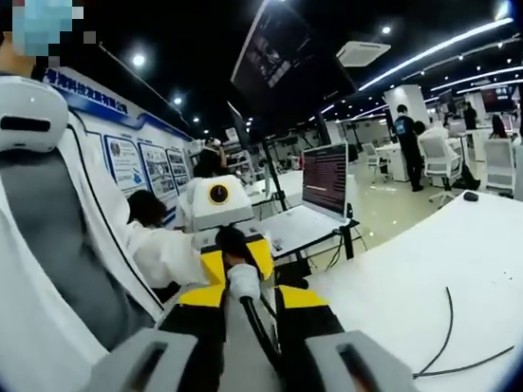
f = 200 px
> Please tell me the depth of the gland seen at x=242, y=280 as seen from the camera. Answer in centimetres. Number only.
12.3
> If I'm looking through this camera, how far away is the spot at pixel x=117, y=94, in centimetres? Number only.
201.5
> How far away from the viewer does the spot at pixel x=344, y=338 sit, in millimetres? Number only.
54
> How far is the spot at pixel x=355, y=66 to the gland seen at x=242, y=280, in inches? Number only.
170.5
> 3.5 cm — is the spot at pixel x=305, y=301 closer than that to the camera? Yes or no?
no
